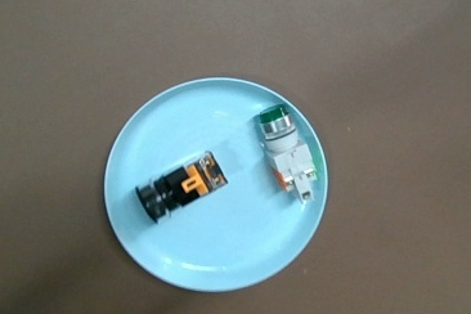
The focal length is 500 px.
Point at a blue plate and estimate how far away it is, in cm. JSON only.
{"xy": [234, 237], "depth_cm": 44.7}
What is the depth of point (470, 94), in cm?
47.1
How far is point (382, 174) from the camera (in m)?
0.469
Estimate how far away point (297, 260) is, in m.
0.469
